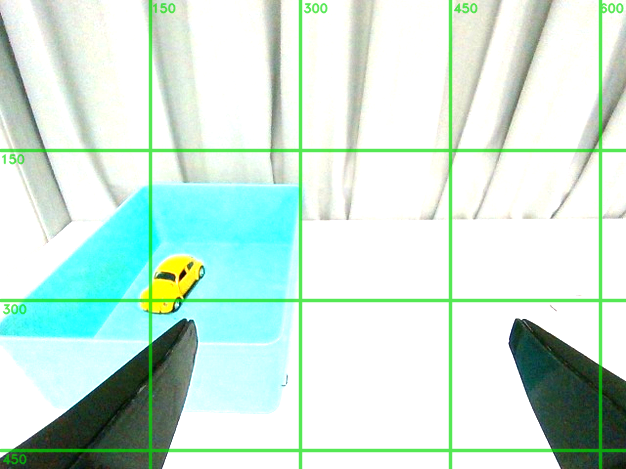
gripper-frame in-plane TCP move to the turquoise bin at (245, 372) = 2.5 inches left; 7.2 inches down
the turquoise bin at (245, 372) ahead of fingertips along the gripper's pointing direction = 5.6 inches
